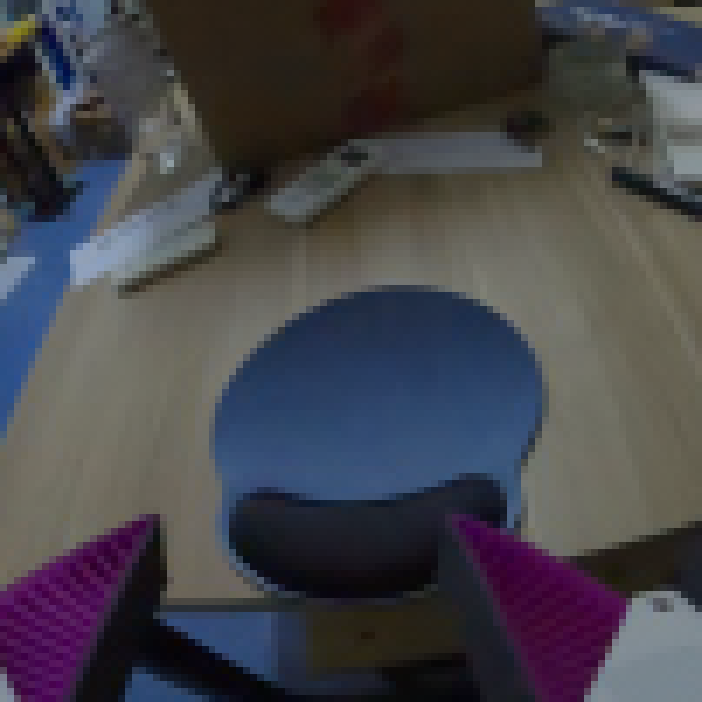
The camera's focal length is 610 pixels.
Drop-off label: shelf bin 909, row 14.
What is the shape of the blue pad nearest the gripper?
It is rounded, narrowing slightly towards the end with the dark wrist rest.
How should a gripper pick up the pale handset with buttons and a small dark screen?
Grip it gently by its long sides, avoiding the buttons and screen.
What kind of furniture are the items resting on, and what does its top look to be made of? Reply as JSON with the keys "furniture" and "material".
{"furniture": "desk or table", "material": "light wood or wood-effect"}
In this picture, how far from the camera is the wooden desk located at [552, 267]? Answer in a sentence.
The wooden desk located at [552, 267] sits 46.1 centimetres from the camera.
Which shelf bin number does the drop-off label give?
Bin 909
